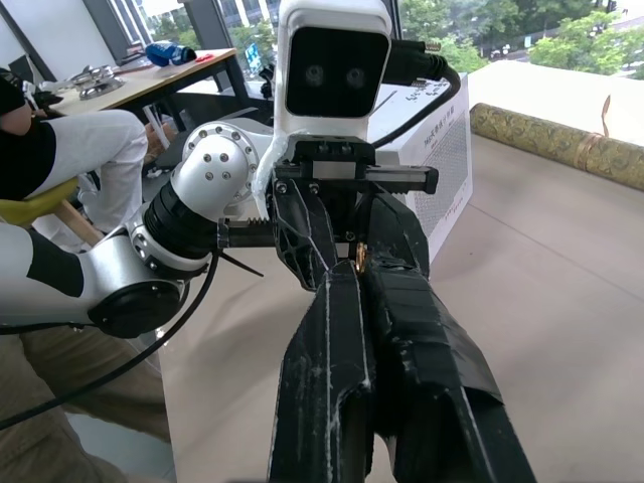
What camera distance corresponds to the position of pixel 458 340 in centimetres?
6.3

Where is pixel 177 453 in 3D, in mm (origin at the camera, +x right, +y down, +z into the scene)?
(-110, 170, 313)

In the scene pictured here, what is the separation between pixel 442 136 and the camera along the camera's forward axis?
0.38 m

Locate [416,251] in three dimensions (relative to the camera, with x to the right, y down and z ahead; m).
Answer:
(0.031, 0.004, 0.124)

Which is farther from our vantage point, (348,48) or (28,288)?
(28,288)

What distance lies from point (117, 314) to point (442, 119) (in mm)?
325

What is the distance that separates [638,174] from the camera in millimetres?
411

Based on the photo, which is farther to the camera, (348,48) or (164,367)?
(164,367)

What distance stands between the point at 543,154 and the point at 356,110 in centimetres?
42.4

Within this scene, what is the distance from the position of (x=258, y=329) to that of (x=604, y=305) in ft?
1.00

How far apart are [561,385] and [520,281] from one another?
0.11 metres

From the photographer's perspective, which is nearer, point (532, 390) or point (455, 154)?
point (532, 390)

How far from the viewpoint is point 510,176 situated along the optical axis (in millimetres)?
493

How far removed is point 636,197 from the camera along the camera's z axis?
410 millimetres

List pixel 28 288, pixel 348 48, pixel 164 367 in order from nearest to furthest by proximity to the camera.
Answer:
pixel 348 48 → pixel 28 288 → pixel 164 367

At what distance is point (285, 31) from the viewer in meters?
0.15

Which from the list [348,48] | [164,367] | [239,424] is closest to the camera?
[348,48]

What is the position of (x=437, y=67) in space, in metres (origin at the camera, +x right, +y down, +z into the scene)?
(0.057, -0.081, 0.187)

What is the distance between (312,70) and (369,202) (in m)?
0.06

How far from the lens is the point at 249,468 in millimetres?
290

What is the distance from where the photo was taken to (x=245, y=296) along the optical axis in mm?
441

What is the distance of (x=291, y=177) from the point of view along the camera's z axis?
17.4cm

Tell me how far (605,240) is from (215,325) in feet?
1.29
